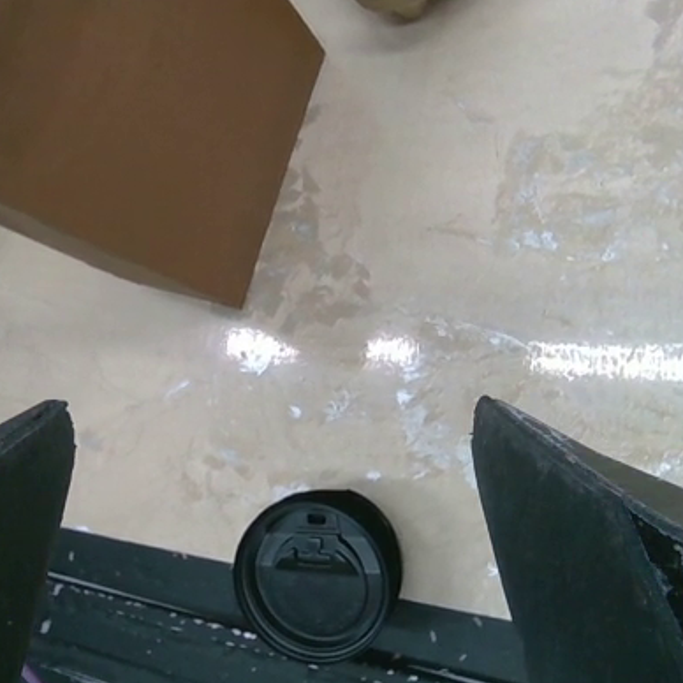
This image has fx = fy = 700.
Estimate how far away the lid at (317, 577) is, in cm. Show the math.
Actual span ~ 9.4 cm
Opposite edges: (317, 492), (317, 660)
Span in the image = 660 - 492 = 168 px
Distance from the camera = focal length * actual span / span in the image = 700 * 9.4 / 168 = 39.2 cm
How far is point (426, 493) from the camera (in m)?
0.43
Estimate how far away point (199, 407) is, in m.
0.52
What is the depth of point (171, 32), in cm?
38.1
